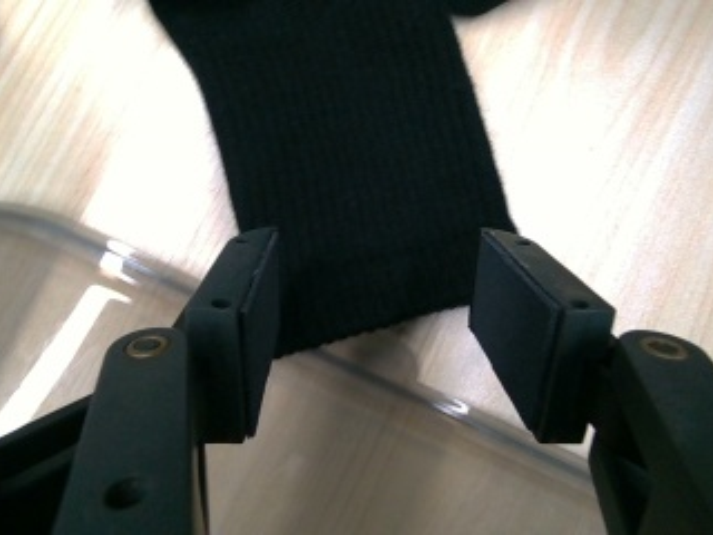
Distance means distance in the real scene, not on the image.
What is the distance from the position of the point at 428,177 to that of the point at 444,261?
0.02m

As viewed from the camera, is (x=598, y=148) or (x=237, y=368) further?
(x=598, y=148)

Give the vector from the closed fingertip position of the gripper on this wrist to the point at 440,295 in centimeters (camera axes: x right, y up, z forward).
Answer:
(1.6, 0.0, 2.0)

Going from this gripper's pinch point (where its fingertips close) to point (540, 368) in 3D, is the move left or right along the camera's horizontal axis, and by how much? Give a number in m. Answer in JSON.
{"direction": "right", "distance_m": 0.023}

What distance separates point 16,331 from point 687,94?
0.664 feet

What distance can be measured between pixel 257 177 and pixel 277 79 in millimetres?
30

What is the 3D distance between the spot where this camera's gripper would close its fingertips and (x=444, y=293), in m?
0.03

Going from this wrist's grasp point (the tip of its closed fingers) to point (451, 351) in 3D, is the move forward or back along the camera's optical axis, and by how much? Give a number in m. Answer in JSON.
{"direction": "forward", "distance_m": 0.019}

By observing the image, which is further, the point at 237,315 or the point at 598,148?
the point at 598,148

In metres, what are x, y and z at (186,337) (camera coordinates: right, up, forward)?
(-0.026, -0.011, 0.073)

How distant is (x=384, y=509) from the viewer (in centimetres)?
12.7

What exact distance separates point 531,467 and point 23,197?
0.16m

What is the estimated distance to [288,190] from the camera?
0.444 ft

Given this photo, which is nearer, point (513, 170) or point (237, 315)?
point (237, 315)

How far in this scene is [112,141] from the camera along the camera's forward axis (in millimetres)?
136

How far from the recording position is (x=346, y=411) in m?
0.13

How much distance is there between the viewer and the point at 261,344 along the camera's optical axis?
0.281 ft

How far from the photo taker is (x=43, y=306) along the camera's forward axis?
0.425 ft

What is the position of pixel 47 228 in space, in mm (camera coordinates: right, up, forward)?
(-86, 11, 132)

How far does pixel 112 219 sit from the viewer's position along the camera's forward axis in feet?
0.44

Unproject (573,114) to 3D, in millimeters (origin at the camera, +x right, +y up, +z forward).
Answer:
(63, 44, 141)

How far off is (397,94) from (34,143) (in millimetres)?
105

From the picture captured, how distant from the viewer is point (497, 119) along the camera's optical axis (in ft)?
0.46

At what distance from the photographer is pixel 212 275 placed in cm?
8.5

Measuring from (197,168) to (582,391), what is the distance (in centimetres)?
11.1
